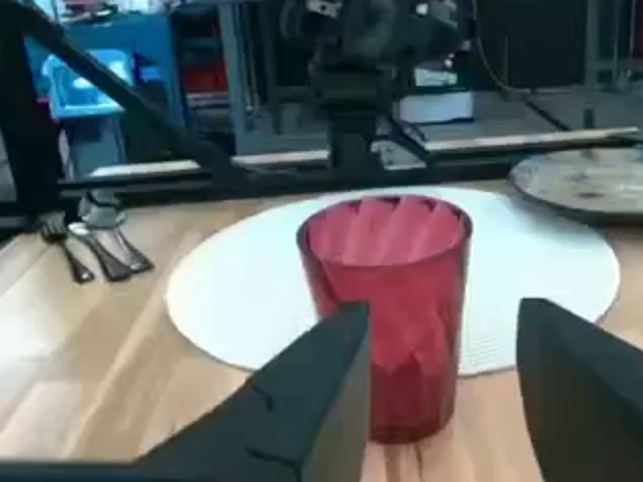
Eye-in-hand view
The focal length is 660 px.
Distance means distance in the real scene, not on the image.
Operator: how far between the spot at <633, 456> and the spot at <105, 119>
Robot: approx. 2760 mm
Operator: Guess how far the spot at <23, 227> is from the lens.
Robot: approx. 738 mm
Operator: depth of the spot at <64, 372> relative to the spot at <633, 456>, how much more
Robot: approx. 393 mm
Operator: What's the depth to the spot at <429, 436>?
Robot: approx. 358 mm
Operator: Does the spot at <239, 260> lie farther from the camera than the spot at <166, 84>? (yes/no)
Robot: no
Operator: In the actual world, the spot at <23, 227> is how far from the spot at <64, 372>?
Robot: approx. 332 mm
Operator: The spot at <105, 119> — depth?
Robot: approx. 2638 mm
